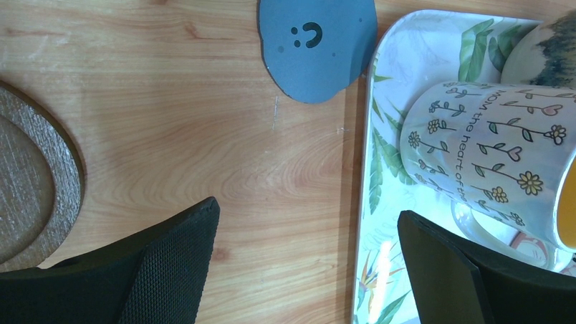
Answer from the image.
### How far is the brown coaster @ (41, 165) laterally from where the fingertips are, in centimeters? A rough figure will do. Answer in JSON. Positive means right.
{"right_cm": -13}

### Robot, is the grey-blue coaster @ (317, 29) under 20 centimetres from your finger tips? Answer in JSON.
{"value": true}

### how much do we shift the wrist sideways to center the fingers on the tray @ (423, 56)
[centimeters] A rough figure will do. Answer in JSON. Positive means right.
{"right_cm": 8}

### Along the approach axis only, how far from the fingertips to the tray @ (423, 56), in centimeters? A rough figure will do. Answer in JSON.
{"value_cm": 14}

